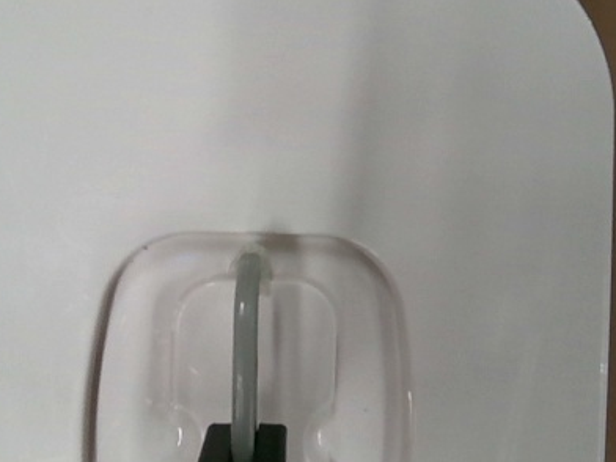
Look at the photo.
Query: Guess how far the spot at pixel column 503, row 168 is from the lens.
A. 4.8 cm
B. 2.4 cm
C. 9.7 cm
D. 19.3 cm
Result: D. 19.3 cm
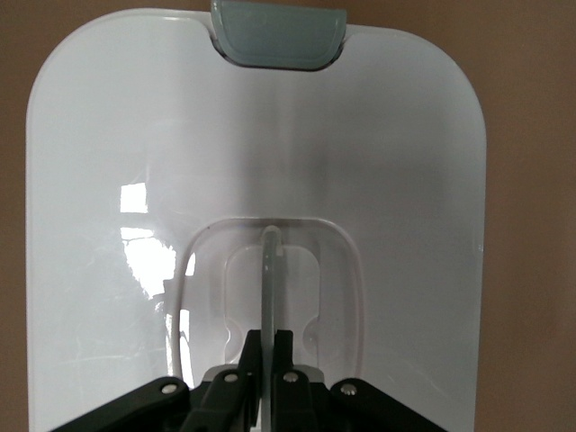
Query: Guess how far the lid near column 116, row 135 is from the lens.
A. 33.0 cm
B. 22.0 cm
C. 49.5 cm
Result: B. 22.0 cm
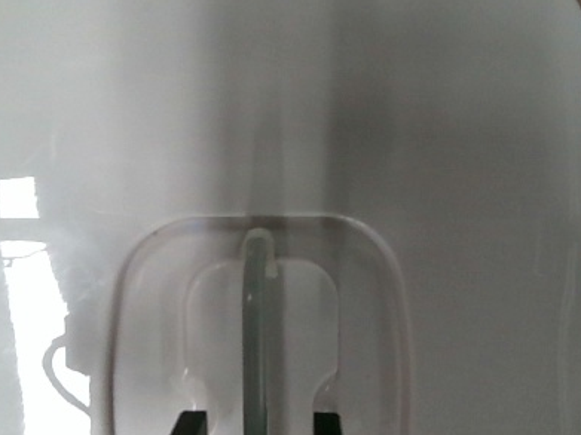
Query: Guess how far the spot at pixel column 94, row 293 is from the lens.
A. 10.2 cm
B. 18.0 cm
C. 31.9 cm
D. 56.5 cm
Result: B. 18.0 cm
